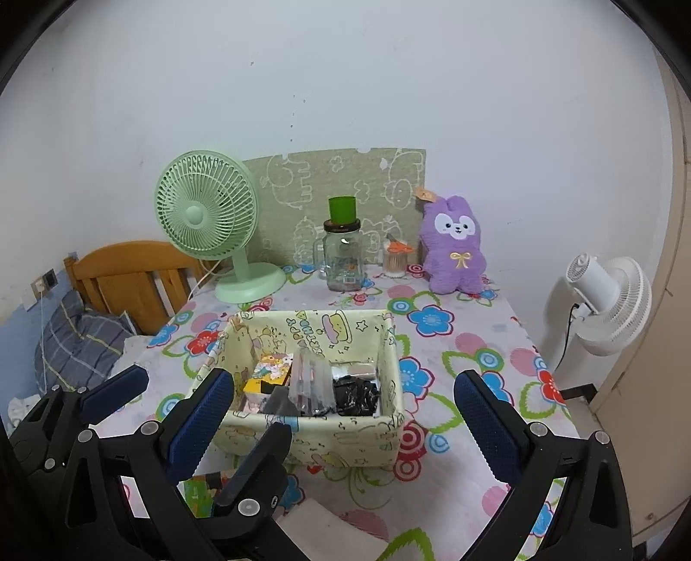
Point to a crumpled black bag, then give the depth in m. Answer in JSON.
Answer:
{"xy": [356, 397], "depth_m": 0.275}

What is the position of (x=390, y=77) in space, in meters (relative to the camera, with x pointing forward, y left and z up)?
(0.426, -0.102, 0.472)

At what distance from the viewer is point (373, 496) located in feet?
0.673

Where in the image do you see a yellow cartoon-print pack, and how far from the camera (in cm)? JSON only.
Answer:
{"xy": [268, 373], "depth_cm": 30.3}

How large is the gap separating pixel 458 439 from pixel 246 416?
0.226 m

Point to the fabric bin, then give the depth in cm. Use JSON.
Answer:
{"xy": [349, 439], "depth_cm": 19.6}

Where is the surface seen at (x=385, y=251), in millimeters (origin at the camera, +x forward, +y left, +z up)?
(565, -89, 94)

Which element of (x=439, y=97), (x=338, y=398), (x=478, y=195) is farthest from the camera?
(x=478, y=195)

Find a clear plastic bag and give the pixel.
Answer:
(311, 384)

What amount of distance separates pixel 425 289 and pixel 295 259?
0.339m

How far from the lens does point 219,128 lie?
1.669ft

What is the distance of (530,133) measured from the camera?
17.11 inches

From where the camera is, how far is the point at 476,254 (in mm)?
493

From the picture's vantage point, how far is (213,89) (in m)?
0.451

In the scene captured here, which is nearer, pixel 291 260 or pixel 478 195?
pixel 478 195

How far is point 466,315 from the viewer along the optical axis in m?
0.446

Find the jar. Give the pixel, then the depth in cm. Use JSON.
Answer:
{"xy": [343, 253], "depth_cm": 50.5}

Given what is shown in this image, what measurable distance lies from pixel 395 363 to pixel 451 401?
127mm

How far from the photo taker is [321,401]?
23.8 cm

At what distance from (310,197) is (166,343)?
0.448 m

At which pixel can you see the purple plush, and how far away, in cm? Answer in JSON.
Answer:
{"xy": [454, 245], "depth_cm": 49.1}

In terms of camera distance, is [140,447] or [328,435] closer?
[140,447]

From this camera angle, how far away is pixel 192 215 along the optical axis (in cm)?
38.9
